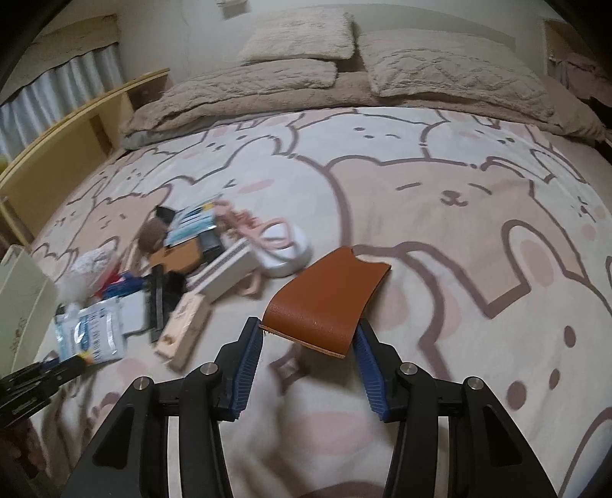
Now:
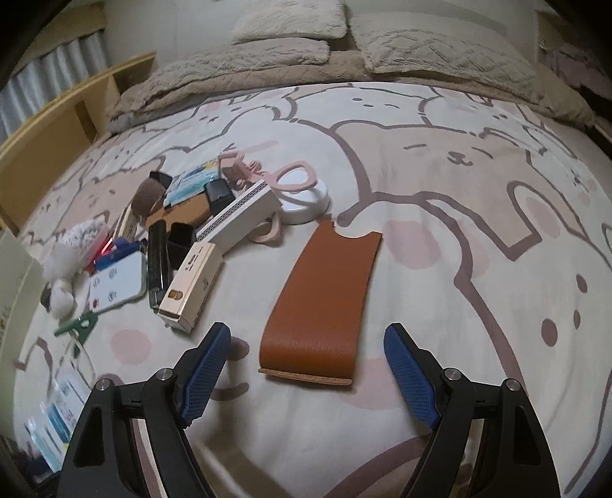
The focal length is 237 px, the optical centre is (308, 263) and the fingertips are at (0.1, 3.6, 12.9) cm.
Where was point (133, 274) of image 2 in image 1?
[135, 312]
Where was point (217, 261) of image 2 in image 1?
[205, 309]
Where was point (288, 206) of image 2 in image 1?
[268, 262]
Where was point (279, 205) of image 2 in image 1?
[258, 264]
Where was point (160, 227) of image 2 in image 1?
[158, 272]
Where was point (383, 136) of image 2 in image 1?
[377, 175]
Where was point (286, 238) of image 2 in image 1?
[266, 292]
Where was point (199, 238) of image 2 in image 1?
[188, 289]
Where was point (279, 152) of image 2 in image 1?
[272, 195]
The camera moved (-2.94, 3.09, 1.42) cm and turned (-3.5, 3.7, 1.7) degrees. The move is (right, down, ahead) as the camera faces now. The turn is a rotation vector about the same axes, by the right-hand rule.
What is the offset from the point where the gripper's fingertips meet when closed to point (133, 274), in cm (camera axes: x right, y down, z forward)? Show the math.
Match in image 1: (135, 312)
Lens distortion: too large to triangulate
Depth by eye ≈ 15.6 cm
Right of the camera ≈ -14.4 cm
Down from the camera ≈ 0.9 cm
From the fingertips = (right, down, depth) − fingertips = (-14.4, 0.9, 15.6) − (0.1, 3.6, 12.9) = (-14.5, -2.7, 2.7) cm
Between the fingers? no
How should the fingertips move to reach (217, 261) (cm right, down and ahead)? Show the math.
Match in image 1: (205, 309)
Lens distortion: too large to triangulate
Depth by eye ≈ 15.5 cm
Right of the camera ≈ -6.3 cm
Down from the camera ≈ -0.2 cm
From the fingertips = (right, down, depth) − fingertips = (-6.3, -0.2, 15.5) − (0.1, 3.6, 12.9) = (-6.4, -3.8, 2.6) cm
Between the fingers? no
